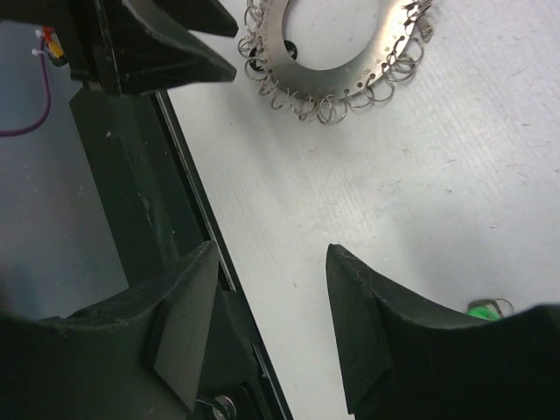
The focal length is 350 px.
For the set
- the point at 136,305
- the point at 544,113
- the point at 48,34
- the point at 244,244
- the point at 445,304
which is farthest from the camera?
the point at 48,34

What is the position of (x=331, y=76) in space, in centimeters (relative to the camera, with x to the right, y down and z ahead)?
(4.5, -11.2, 29.0)

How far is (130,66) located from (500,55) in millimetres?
247

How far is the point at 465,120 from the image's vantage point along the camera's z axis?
24.7 centimetres

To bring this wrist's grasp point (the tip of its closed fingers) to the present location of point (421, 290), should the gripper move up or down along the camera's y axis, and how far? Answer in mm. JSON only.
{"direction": "down", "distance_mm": 44}

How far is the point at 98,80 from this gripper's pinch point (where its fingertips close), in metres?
0.156

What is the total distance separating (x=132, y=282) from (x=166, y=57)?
11.60 inches

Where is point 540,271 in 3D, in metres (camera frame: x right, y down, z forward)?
(0.176, 0.042, 0.228)

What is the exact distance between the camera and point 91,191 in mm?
452

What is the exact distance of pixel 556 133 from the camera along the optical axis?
222 millimetres

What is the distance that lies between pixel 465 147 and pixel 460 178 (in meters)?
0.023

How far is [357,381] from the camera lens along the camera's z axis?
0.310 ft

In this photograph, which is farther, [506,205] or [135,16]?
[506,205]

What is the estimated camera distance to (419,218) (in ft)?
0.863

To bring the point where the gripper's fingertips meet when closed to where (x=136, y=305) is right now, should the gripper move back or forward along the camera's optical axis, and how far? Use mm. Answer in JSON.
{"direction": "back", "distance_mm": 69}

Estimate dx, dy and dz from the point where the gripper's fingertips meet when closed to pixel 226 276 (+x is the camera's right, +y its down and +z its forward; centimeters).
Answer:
(-5.1, 5.1, 20.6)

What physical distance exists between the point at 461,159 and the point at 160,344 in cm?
24.4

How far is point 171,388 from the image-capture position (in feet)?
0.281

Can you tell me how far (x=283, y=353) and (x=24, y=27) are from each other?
23.76 inches

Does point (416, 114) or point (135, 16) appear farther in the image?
point (416, 114)

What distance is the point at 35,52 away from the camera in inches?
19.71

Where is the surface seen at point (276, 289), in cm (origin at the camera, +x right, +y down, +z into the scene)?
(-0.1, 7.5, 32.4)

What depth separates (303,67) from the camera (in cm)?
30.1

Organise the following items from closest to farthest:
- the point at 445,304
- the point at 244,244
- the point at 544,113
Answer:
1. the point at 544,113
2. the point at 445,304
3. the point at 244,244

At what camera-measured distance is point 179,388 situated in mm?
93

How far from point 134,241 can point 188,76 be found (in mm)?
249

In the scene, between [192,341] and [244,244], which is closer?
[192,341]
